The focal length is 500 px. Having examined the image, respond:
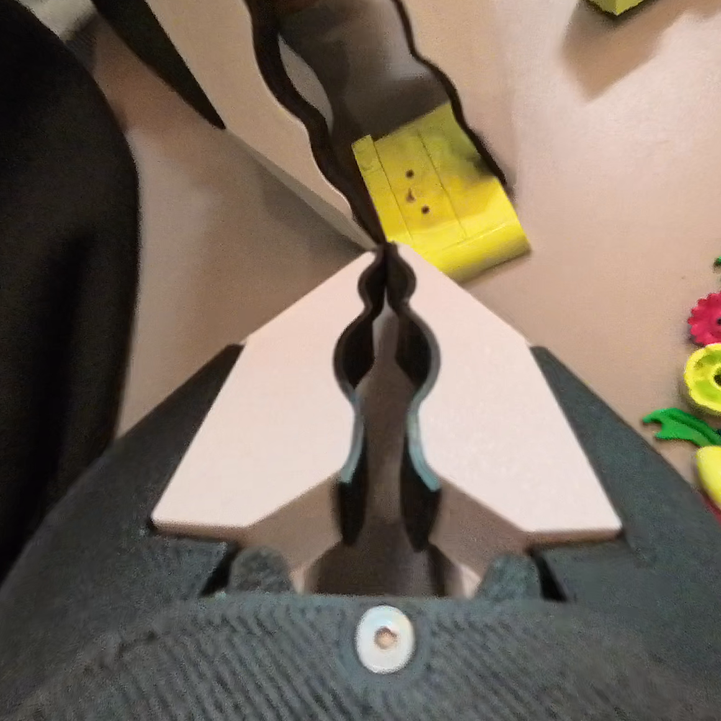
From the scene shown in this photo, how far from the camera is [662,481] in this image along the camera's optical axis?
0.232ft

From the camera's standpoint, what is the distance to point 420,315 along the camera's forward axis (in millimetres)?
102

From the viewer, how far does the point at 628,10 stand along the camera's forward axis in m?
0.149

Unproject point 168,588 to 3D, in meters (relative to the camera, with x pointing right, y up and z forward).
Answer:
(-0.022, -0.025, 0.063)

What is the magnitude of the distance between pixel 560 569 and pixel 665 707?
0.62 inches

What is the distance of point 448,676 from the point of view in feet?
0.169

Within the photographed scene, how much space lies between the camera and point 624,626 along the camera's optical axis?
2.26 inches

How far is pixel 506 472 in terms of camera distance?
7.3 cm

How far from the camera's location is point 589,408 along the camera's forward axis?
81 mm

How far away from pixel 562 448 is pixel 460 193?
10.2cm

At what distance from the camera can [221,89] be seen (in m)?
0.137

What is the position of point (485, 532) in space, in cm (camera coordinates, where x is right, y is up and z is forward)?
(1.7, -2.2, 7.0)

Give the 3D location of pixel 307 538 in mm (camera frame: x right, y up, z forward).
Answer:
(-7, -24, 74)

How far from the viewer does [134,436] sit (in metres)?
0.081
